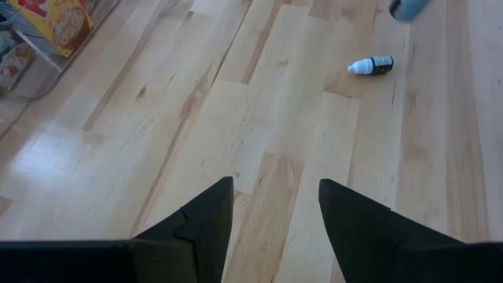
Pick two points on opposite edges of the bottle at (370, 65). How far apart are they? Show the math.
Physical span: about 4.6 cm
Edge pixels: (351, 65), (393, 65)
Apparent span = 393 - 351 = 42 px
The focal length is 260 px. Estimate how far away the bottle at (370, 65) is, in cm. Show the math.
Depth = focal length * physical span / apparent span = 260 * 4.6 / 42 = 28.5 cm
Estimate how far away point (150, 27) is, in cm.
37.1
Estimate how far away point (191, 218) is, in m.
0.069
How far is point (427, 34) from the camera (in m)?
0.323
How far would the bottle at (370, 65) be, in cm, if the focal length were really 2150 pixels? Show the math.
Depth = focal length * physical span / apparent span = 2150 * 4.6 / 42 = 235.5 cm
